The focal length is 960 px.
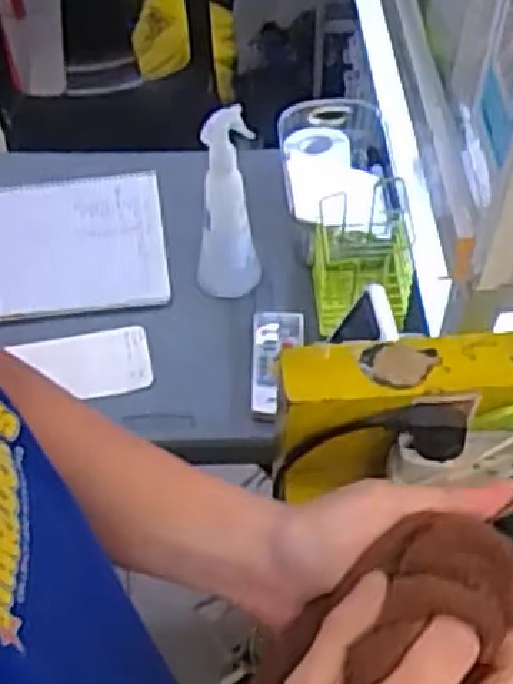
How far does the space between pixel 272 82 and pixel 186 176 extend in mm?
703

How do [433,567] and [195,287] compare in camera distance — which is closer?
[433,567]

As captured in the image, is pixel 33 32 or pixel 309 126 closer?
pixel 309 126

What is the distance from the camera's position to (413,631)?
0.388m

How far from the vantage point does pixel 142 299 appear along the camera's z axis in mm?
1058

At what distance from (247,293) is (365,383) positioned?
1.358 feet

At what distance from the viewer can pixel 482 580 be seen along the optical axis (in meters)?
0.395

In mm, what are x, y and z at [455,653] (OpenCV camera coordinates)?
(79, 124, 381)

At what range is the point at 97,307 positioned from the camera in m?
1.057

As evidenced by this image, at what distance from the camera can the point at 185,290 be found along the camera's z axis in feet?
3.547

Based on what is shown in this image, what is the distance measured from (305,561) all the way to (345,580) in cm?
2.0

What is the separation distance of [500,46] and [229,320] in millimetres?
494

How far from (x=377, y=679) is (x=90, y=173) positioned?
916 mm

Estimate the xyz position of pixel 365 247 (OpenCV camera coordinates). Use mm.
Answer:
(117, -101, 1038)

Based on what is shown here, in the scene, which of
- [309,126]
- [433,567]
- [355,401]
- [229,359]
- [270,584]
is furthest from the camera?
[309,126]

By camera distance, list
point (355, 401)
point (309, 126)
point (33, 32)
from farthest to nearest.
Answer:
point (33, 32) > point (309, 126) > point (355, 401)

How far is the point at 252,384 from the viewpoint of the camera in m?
0.996

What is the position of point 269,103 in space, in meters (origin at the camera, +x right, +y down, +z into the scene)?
(0.024, -0.444, 1.803)

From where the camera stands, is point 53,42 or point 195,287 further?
point 53,42

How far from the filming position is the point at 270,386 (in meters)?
0.982

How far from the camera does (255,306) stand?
1079 millimetres

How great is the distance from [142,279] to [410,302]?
30.0cm

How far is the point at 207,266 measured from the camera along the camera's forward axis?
1074 millimetres
